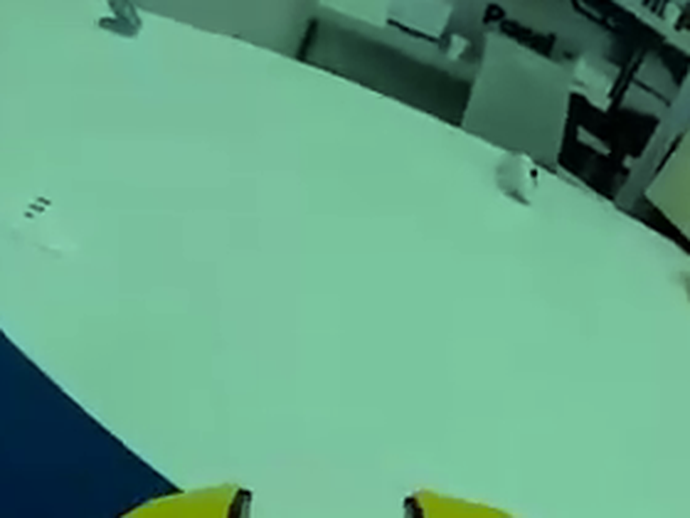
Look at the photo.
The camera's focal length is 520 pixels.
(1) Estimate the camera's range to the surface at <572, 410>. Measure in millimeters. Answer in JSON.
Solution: {"result_mm": 371}
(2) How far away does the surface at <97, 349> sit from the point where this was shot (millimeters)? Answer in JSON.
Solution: {"result_mm": 252}
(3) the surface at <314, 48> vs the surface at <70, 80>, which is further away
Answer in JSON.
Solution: {"result": "surface at <314, 48>"}
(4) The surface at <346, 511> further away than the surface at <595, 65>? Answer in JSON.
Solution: {"result": false}
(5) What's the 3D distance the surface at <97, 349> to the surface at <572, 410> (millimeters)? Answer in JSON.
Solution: {"result_mm": 339}
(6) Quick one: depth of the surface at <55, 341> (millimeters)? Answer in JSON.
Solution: {"result_mm": 243}
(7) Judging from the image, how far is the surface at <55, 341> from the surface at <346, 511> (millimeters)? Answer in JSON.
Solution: {"result_mm": 174}
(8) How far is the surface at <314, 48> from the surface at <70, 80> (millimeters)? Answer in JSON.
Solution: {"result_mm": 1881}
